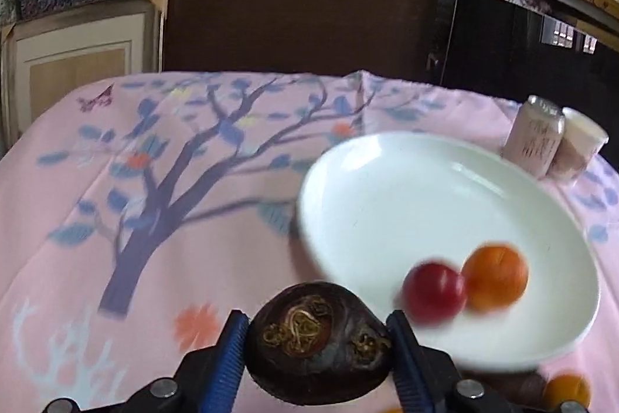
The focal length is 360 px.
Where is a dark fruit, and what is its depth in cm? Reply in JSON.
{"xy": [316, 346], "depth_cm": 9.7}
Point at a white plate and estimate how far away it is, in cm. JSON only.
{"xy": [384, 203], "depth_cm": 31.2}
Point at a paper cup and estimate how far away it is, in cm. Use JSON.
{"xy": [583, 139], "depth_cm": 34.6}
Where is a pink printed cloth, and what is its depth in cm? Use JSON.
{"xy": [137, 216], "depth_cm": 27.5}
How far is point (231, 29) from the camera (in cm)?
94.3
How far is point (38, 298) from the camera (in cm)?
19.8
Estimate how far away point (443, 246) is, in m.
0.283
